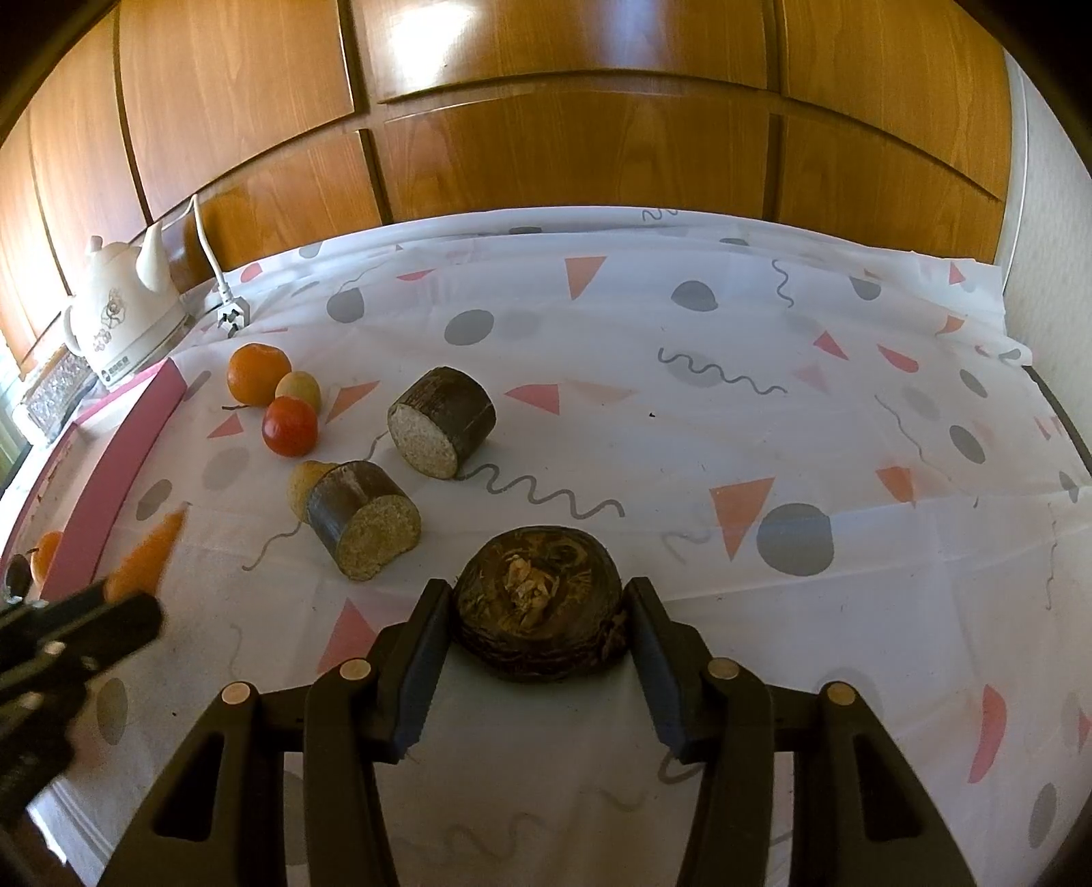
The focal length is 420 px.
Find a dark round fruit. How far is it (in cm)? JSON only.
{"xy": [540, 611], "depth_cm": 9.7}
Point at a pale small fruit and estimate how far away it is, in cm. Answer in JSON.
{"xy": [301, 386], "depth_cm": 18.5}
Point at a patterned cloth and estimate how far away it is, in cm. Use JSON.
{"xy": [809, 432], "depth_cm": 15.6}
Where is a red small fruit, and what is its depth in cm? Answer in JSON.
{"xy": [290, 426], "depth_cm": 16.3}
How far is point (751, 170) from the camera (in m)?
0.28
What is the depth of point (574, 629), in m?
0.10
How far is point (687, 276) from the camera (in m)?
0.23
